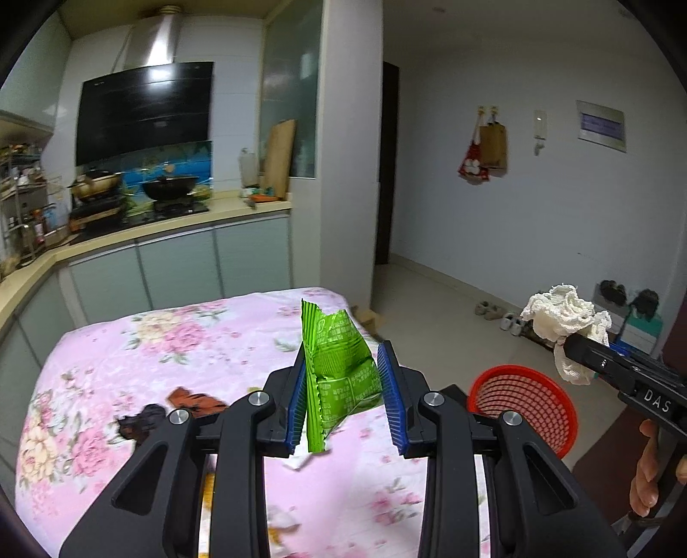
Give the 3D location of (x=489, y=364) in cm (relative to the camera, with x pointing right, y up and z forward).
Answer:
(83.2, -45.4, 130.0)

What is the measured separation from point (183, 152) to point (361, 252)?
4.011ft

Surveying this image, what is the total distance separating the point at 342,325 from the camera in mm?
115

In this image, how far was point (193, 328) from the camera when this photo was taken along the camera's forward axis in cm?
42.4

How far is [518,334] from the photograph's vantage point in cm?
151.9

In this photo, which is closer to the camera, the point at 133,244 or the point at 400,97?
the point at 133,244

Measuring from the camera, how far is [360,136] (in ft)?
3.306

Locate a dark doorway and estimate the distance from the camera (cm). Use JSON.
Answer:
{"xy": [387, 162], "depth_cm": 224.5}

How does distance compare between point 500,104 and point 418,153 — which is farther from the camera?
point 418,153

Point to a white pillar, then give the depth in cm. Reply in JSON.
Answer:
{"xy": [350, 150], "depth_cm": 100.9}

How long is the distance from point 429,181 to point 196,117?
1.872m

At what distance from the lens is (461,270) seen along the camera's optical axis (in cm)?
210.7

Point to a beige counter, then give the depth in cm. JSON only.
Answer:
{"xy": [180, 223], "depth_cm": 95.2}

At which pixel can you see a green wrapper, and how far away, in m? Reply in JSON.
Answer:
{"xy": [339, 377], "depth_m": 0.107}

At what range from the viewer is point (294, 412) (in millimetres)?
73

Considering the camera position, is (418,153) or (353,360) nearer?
(353,360)

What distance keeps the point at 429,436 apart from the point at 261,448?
0.153 ft

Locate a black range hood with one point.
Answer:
(144, 112)

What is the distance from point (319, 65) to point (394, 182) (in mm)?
1695

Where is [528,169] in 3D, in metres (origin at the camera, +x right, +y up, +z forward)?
(1.298, 0.810, 1.393)

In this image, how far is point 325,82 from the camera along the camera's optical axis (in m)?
0.815

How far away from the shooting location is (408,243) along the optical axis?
2500 millimetres

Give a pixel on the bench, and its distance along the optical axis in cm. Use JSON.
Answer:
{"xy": [128, 344], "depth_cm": 35.2}
